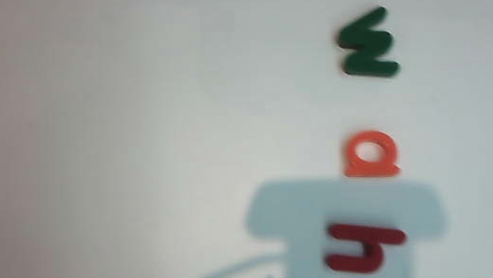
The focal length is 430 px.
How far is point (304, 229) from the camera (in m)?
0.196
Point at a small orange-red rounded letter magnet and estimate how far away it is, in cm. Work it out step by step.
Location: (358, 168)
Edge pixels: (345, 153), (396, 153)
Size in the image = 396 - 345 = 51 px
Actual size ≈ 2.3 cm
Distance = focal length * actual size / size in the image = 430 * 2.3 / 51 = 19.4 cm
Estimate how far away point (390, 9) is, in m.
0.203
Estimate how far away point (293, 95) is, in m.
0.203
